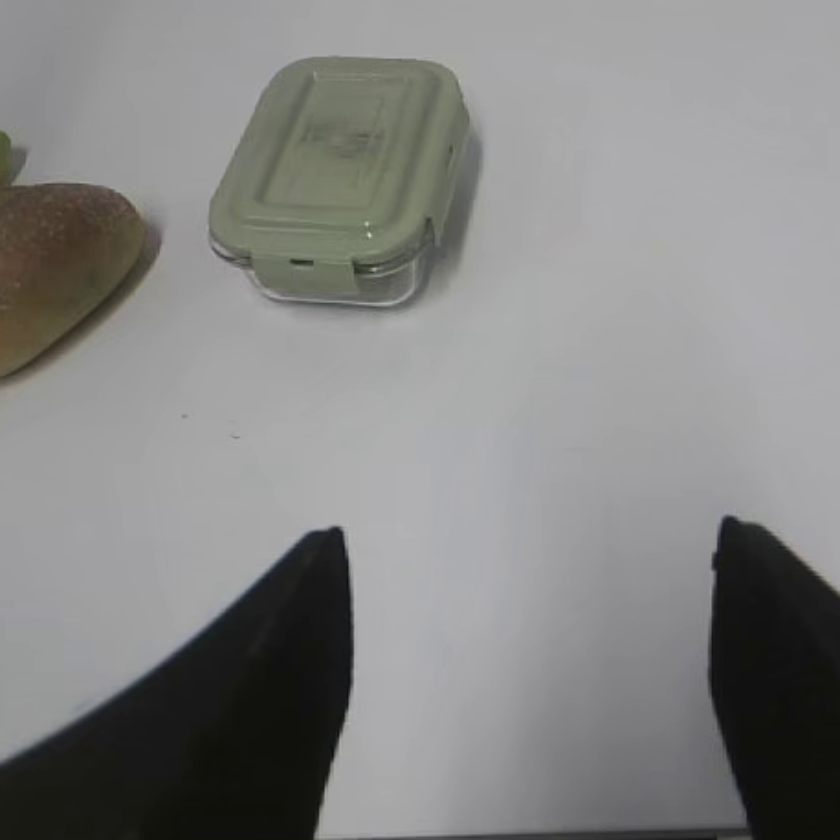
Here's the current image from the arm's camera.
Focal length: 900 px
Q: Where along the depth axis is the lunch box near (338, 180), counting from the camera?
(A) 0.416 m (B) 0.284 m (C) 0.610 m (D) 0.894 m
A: (A) 0.416 m
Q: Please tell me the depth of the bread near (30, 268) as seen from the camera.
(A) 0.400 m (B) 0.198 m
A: (A) 0.400 m
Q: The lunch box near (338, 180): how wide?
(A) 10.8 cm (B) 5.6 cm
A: (A) 10.8 cm
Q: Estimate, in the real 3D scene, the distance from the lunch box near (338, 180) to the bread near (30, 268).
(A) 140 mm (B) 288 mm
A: (A) 140 mm
